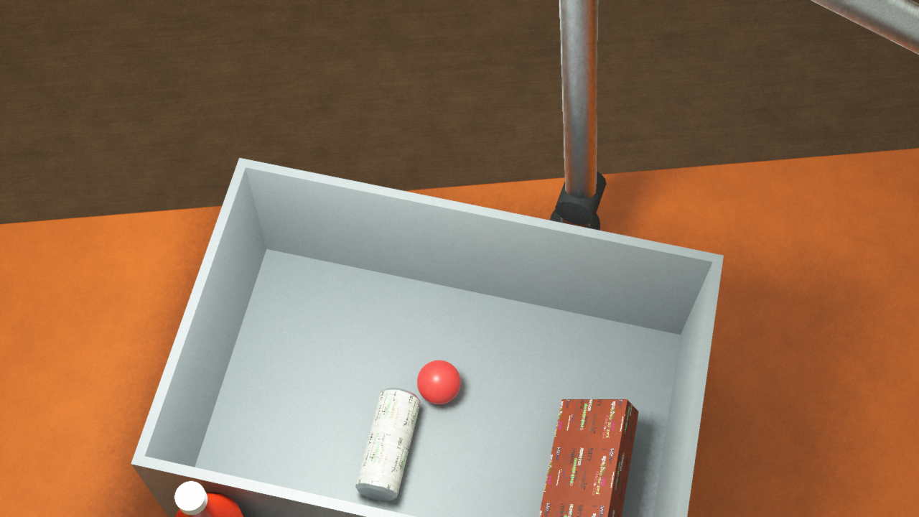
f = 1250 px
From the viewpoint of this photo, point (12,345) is 5.4 ft away.
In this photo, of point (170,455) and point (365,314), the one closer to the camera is point (170,455).
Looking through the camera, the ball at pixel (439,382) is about 5.2 ft away.
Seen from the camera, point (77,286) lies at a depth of 5.6 ft.
